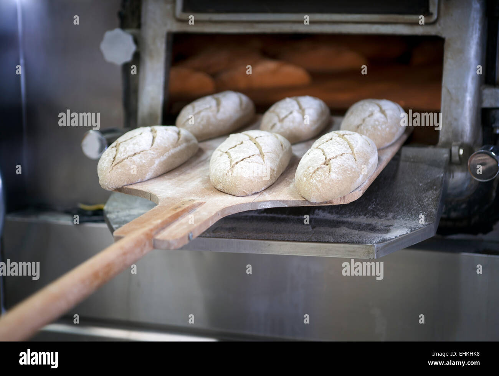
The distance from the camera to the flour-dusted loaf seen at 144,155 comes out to 149 centimetres.
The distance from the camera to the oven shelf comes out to 144 centimetres.
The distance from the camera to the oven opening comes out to 200 centimetres.
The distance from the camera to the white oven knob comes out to 180 centimetres.
